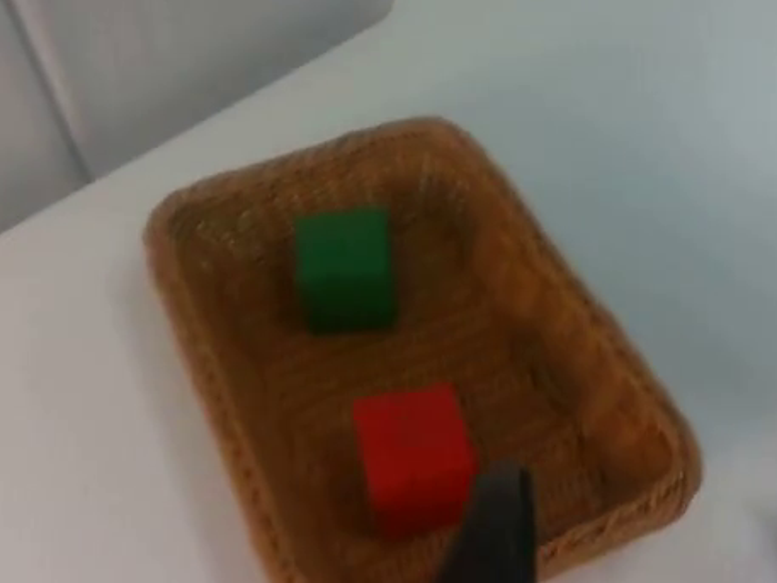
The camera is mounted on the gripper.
The range from the camera to the green cube near (344, 247) is fifty-five centimetres.
Measured across, the red cube near (419, 458) comes to five centimetres.
Width-wise, the green cube near (344, 247) comes in at five centimetres.
Of the pair the red cube near (419, 458) and the basket near (558, 398), the one farther out is the basket.
